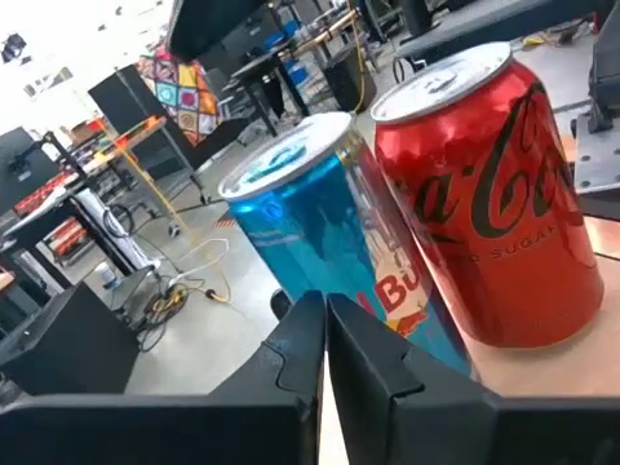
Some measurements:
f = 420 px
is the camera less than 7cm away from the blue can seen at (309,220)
nope
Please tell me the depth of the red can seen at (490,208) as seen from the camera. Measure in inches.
I'd estimate 6.0in.
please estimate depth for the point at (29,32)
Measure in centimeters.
430.2cm from the camera.
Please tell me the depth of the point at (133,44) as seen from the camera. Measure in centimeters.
Estimated at 489.4cm.
